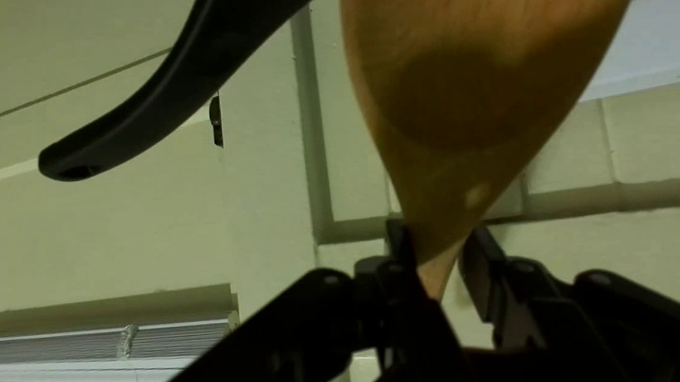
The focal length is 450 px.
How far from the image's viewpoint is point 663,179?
0.297 meters

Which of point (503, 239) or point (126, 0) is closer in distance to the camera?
point (503, 239)

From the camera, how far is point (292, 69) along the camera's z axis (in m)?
0.404

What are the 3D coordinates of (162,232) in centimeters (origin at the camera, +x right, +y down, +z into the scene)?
(-25.4, 6.0, 64.7)

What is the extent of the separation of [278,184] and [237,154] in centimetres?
5.6

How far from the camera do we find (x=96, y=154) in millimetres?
235

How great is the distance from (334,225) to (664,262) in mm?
243

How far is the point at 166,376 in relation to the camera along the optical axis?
22.52 inches

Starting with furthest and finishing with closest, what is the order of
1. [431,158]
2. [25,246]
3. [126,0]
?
[25,246], [126,0], [431,158]

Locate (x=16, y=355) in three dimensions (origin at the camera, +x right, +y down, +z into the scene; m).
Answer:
(-0.506, 0.258, 0.709)

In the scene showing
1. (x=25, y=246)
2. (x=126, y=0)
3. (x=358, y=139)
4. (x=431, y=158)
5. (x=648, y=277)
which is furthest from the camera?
(x=25, y=246)

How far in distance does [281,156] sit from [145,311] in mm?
393

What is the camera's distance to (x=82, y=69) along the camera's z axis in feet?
2.277

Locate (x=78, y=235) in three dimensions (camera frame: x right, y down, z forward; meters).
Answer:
(-0.417, 0.072, 0.724)

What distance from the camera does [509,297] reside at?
115 millimetres

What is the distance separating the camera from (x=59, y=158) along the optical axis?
0.241 m

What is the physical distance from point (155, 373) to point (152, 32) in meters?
0.463

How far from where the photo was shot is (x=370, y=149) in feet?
1.272

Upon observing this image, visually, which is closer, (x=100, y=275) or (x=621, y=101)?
(x=621, y=101)

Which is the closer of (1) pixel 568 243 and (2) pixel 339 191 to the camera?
(1) pixel 568 243

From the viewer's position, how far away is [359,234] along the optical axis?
38.8 cm

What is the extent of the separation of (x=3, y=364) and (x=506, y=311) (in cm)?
86.3

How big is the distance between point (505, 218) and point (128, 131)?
0.860 ft
